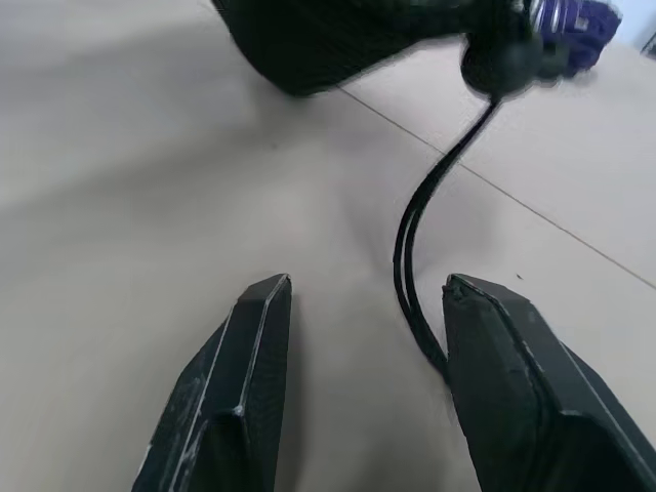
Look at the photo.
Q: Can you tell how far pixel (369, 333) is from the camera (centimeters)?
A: About 11 centimeters.
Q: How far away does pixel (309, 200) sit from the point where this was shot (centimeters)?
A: About 14 centimeters.
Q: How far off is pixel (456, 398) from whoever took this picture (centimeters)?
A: About 9 centimeters.
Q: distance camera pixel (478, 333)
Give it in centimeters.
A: About 8 centimeters.
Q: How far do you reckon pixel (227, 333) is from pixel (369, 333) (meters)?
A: About 0.05 meters.
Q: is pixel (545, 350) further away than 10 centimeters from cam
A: Nope.
